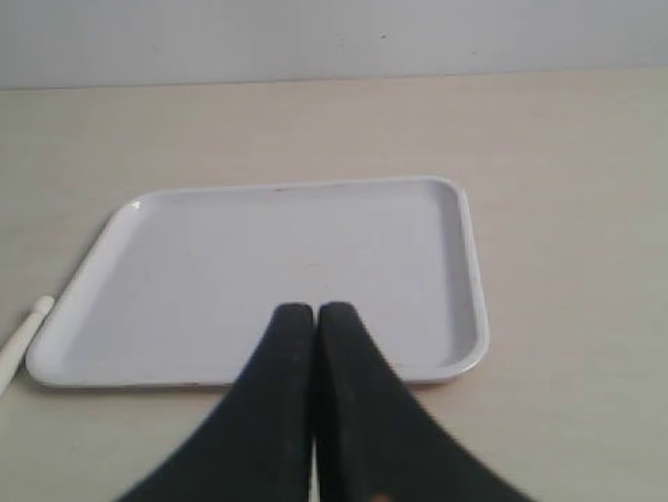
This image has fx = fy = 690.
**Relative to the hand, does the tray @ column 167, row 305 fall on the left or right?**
left

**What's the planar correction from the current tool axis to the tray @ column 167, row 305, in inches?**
left: 3.5 / down: 6.4

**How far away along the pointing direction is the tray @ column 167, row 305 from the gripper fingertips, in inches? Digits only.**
11.0

